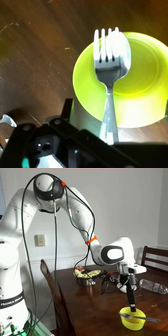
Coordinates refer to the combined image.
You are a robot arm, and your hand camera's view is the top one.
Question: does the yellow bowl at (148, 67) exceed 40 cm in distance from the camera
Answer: Nope.

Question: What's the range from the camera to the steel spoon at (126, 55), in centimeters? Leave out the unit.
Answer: 16.3

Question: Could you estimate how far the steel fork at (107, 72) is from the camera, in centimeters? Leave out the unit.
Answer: 17.7

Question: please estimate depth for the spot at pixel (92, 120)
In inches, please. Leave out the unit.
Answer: 11.4

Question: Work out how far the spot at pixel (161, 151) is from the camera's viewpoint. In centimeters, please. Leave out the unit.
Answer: 8.8

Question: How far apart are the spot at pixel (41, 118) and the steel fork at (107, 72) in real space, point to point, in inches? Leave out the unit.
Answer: 7.4

